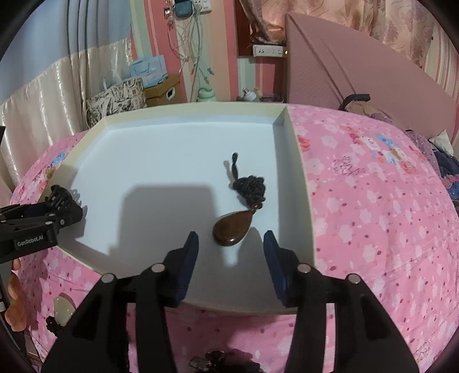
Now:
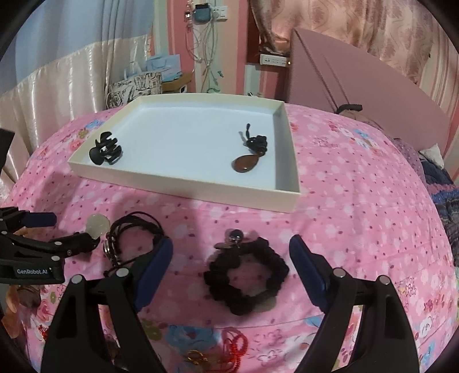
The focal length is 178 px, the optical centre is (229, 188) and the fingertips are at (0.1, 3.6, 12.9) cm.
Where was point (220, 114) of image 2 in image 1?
[204, 130]
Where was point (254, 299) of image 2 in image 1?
out of view
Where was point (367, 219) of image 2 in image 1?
[399, 293]
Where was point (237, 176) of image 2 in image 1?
[221, 252]
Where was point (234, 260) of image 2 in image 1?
out of view
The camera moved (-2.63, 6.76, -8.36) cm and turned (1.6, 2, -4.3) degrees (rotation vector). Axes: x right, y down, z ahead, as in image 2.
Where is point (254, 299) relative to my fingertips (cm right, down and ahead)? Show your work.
Same point in image 1: out of view, so can't triangulate
Depth by eye: about 11.4 cm
Right of the camera: about 1.8 cm
Down from the camera: about 8.4 cm
Offset = (right, down, depth) - fingertips = (1.8, 8.4, 11.4) - (0.1, 3.6, 12.9) = (1.7, 4.8, -1.5) cm
Between the fingers? no
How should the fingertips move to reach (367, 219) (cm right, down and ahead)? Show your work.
Same point in image 1: (399, 293)
Lens distortion: too large to triangulate
Depth by eye: about 16.6 cm
Right of the camera: about 16.8 cm
Down from the camera: about 3.8 cm
Offset = (right, down, depth) - fingertips = (16.8, 3.8, 16.6) - (0.1, 3.6, 12.9) = (16.7, 0.2, 3.7) cm
Between the fingers? no
